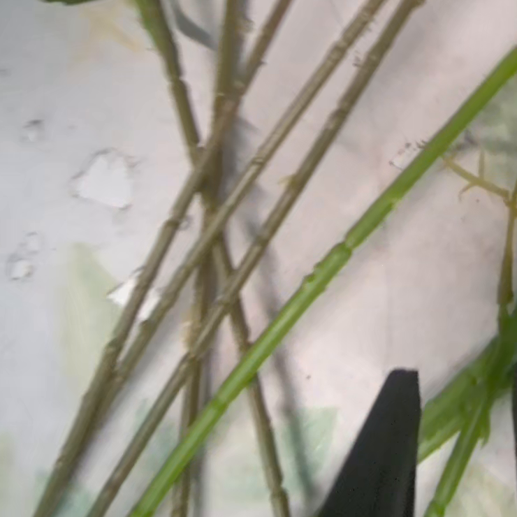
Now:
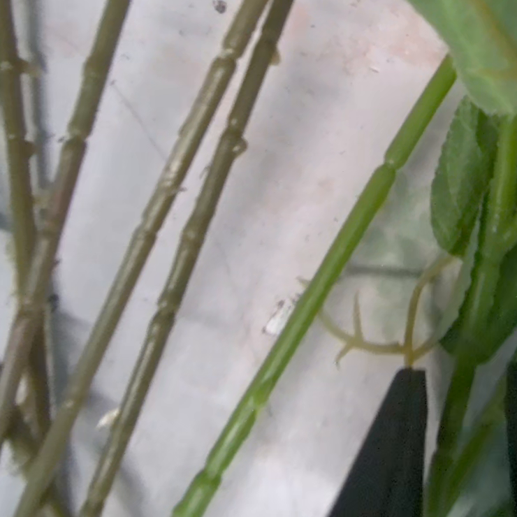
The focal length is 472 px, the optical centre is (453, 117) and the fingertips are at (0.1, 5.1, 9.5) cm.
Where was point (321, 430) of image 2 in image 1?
[421, 250]
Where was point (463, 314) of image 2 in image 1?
out of view
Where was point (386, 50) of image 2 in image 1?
out of view
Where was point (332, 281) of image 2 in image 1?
[459, 131]
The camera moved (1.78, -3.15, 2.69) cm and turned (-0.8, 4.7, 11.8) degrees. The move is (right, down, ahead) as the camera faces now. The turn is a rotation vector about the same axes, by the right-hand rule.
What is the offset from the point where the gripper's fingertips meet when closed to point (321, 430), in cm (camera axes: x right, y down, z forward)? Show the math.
In image 1: (421, 250)
Lens distortion: small
With the camera's turn undone = (421, 250) rotated by (0.8, -4.7, -11.8) degrees = (410, 252)
Disparity in y = 252 - 430 = -178 px
Pixels from centre = 252 - 117 = 135 px
Depth = (focal length × move down - pixels from centre × move ahead) / disparity = (472 × (-3.15) - 135 × 2.69) / (-178) = (-1486.8 - 363.15) / (-178) = -1849.95 / (-178) = 10.4 cm
Right of the camera ≈ -2.9 cm
Down from the camera ≈ 6.4 cm
Offset = (right, down, depth) - fingertips = (-2.9, 6.4, 10.4) - (0.1, 5.1, 9.5) = (-3.0, 1.3, 0.9) cm
Between the fingers? maybe
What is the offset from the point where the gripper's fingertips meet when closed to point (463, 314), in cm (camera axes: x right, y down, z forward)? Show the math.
In image 1: out of view, so can't triangulate
Depth ≈ 8.5 cm
Right of the camera ≈ 0.2 cm
Down from the camera ≈ 3.3 cm
Offset = (right, down, depth) - fingertips = (0.2, 3.3, 8.5) - (0.1, 5.1, 9.5) = (0.1, -1.8, -1.0) cm
Between the fingers? no
